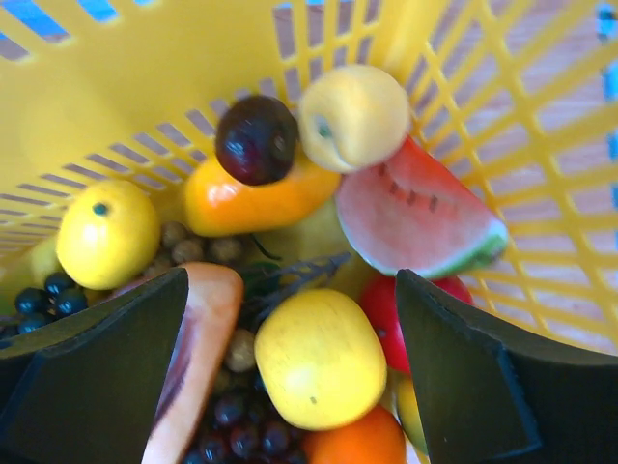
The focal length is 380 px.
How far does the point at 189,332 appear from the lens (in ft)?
0.697

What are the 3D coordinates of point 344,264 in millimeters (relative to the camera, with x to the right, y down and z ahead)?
(28, 26, 281)

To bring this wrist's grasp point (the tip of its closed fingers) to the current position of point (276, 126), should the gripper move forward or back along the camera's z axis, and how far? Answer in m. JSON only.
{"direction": "forward", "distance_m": 0.053}

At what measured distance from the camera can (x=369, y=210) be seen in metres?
0.242

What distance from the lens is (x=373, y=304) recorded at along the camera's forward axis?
243 mm

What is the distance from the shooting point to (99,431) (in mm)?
87

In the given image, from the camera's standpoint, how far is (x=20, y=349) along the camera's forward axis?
7.1 cm

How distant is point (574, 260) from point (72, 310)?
27.1 cm

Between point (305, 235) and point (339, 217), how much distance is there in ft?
0.123

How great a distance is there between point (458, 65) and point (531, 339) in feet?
0.456

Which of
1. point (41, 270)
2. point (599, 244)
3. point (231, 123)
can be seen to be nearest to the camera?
point (599, 244)

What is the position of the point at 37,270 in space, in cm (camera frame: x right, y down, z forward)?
(-20.6, 3.1, 28.4)

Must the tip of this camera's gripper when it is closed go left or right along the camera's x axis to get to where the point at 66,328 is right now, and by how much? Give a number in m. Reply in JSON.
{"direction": "left", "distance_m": 0.049}

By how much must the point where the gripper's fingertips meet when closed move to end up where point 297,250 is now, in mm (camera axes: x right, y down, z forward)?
(0, -3, 145)

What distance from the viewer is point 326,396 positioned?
20.1 centimetres

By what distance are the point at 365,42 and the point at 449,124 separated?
0.209ft

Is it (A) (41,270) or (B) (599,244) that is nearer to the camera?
(B) (599,244)

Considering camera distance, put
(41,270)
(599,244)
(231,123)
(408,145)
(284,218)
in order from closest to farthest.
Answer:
1. (599,244)
2. (231,123)
3. (408,145)
4. (284,218)
5. (41,270)

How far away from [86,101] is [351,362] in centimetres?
18.0

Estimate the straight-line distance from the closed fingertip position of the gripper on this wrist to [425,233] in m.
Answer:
0.087

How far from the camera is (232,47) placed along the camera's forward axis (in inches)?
6.58

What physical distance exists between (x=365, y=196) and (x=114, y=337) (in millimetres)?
184

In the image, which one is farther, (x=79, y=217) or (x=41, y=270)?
(x=41, y=270)

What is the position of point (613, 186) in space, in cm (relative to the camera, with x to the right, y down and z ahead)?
(9.8, -1.4, 11.8)

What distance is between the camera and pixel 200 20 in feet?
0.476

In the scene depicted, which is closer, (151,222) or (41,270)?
(151,222)

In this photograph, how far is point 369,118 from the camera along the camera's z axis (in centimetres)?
20.2
